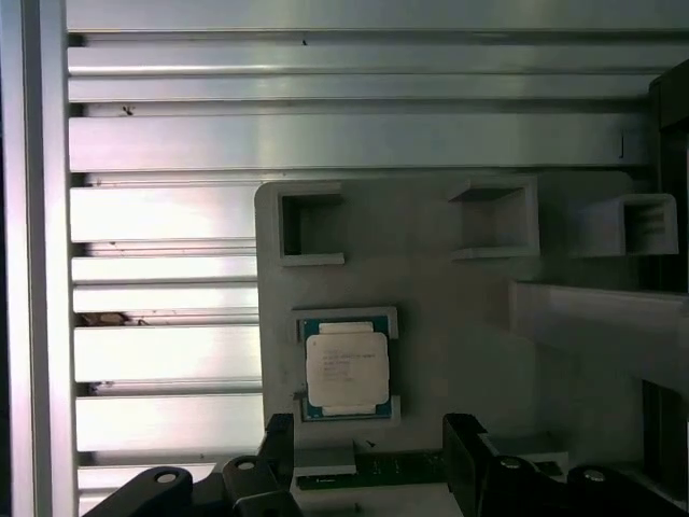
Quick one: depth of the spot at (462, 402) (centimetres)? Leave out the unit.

24.1

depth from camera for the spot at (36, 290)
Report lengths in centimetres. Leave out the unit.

24.0

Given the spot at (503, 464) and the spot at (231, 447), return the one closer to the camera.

spot at (503, 464)

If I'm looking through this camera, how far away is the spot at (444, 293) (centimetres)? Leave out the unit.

23.9

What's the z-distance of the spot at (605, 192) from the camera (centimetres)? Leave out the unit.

24.2

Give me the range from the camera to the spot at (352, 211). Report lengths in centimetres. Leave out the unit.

23.7

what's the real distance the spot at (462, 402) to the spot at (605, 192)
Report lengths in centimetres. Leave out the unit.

14.5

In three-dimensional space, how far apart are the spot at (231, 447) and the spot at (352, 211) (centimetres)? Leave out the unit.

15.1

